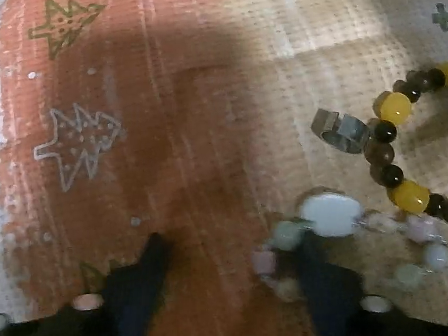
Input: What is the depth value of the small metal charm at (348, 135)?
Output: It's roughly 0.116 meters from the lens.
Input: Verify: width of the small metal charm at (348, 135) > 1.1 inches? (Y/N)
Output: N
